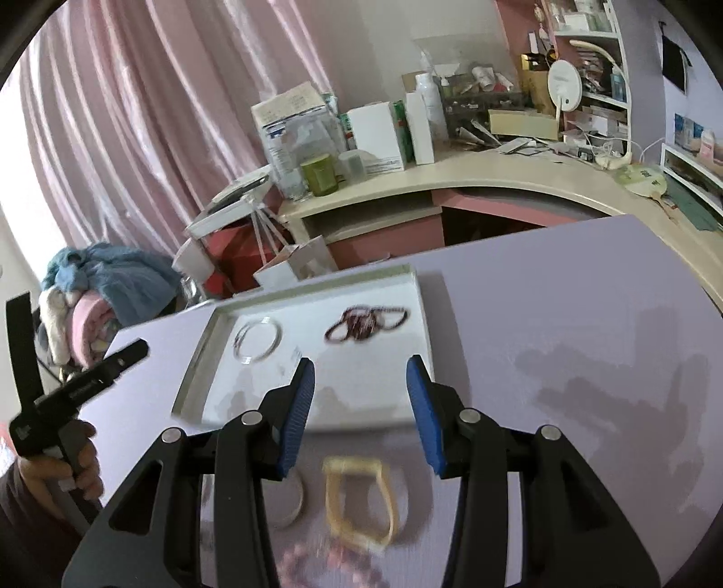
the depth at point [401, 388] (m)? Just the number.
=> 0.239
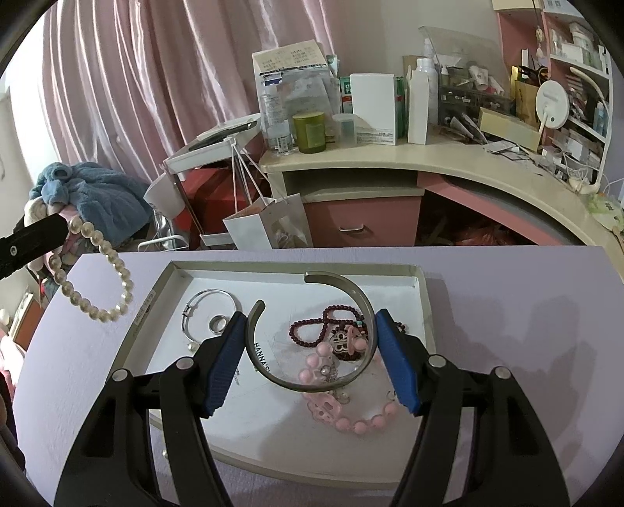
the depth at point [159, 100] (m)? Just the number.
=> 0.632
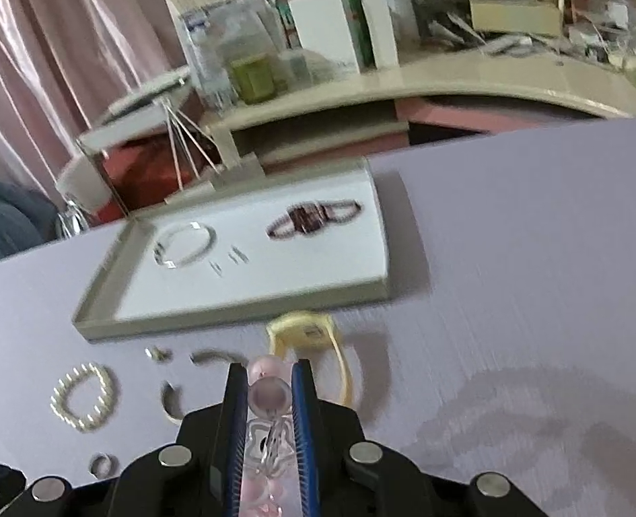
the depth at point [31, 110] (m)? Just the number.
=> 0.948
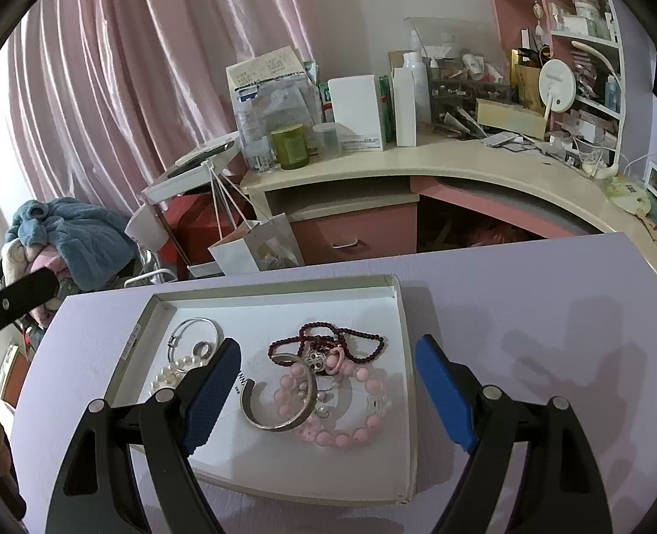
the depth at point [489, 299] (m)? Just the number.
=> 0.221
